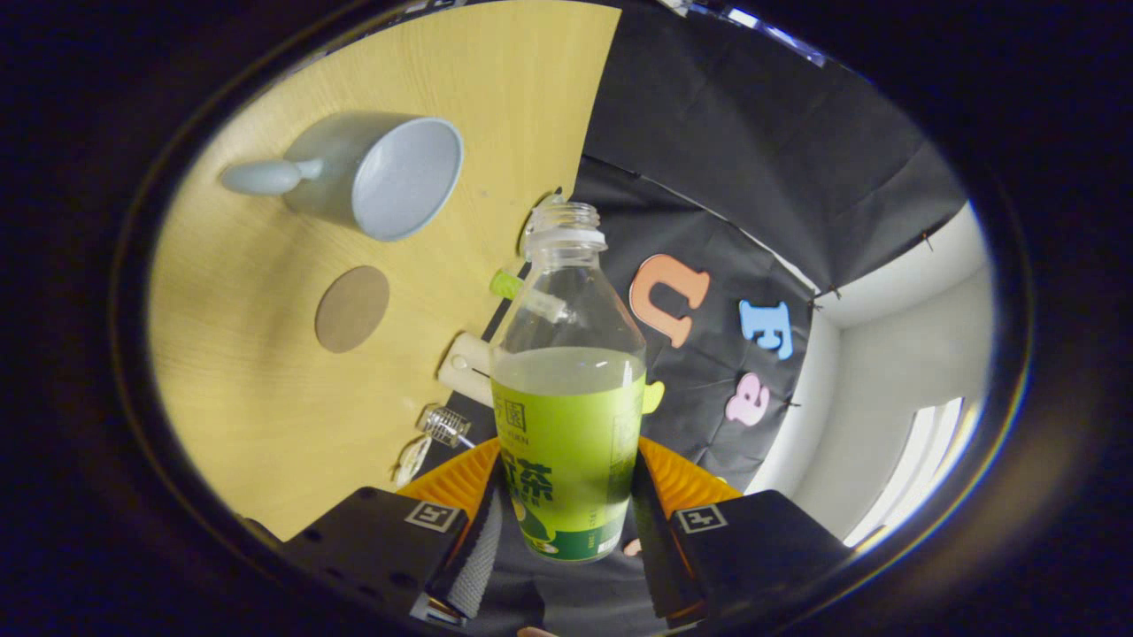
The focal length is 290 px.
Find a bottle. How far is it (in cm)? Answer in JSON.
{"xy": [568, 343], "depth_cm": 9.2}
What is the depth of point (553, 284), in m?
0.101
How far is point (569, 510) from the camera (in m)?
0.091
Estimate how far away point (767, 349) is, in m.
1.030
